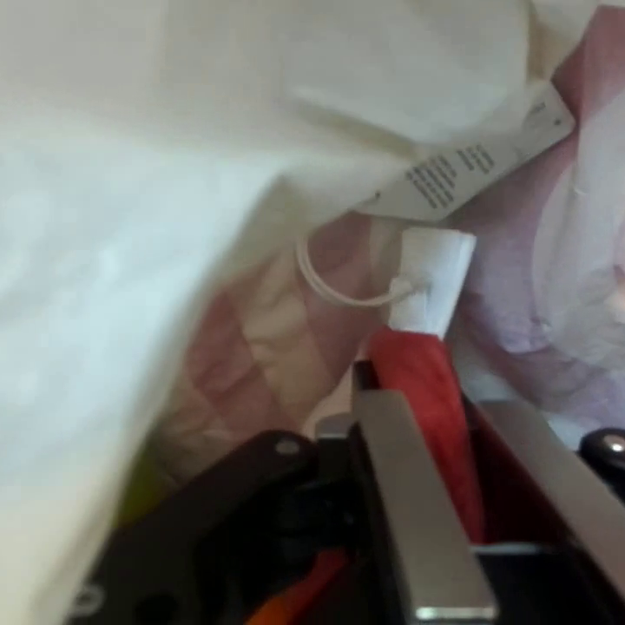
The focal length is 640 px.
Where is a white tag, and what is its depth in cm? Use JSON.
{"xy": [441, 268], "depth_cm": 16.8}
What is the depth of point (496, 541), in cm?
12.3
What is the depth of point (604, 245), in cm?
16.5
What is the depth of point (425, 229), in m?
0.17
